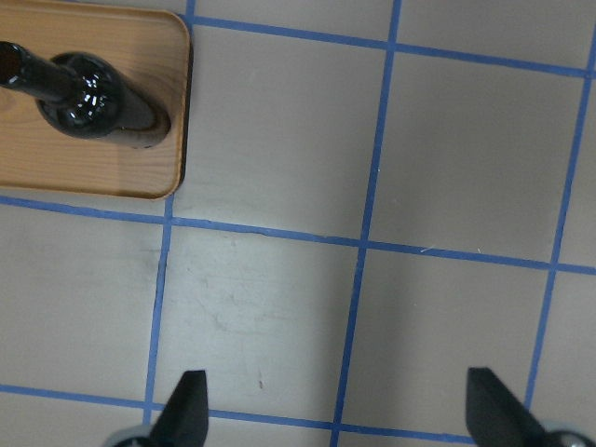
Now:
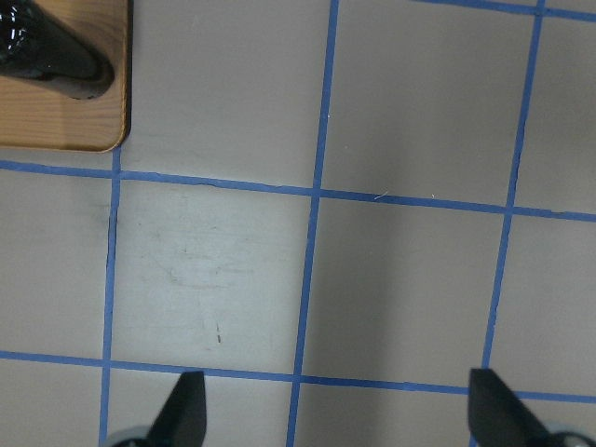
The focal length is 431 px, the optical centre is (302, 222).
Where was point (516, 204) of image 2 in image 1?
[560, 261]
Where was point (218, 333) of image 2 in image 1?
[260, 379]
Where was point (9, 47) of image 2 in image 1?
[90, 112]
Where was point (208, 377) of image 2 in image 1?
[248, 422]
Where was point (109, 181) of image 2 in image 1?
[160, 226]
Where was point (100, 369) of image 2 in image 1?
[141, 411]
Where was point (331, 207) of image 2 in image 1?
[377, 258]
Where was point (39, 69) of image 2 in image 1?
[113, 130]
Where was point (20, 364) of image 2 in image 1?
[63, 403]
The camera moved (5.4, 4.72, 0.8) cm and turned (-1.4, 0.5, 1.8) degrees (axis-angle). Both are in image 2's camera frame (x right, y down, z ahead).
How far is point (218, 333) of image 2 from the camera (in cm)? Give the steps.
Match in image 1: (260, 379)
Lens distortion: small
Corrected for the turn = (260, 379) rotated by (1.4, -0.5, -1.8) degrees = (261, 369)
Parallax in x = 261 − 218 = 43 px
Pixels from centre = 261 − 302 = -41 px
Depth = (focal length × move right − pixels from centre × move ahead) / parallax = (431 × 5.4 − (-41) × 0.8) / 43 = (2327.4 − (-32.8)) / 43 = 2360.2 / 43 = 54.9 cm
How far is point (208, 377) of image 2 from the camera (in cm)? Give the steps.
Match in image 1: (248, 422)
Lens distortion: small
Corrected for the turn = (248, 422) rotated by (1.4, -0.5, -1.8) degrees = (251, 411)
Parallax in x = 251 − 208 = 43 px
Pixels from centre = 251 − 302 = -51 px
Depth = (focal length × move right − pixels from centre × move ahead) / parallax = (431 × 5.4 − (-51) × 0.8) / 43 = (2327.4 − (-40.8)) / 43 = 2368.2 / 43 = 55.1 cm
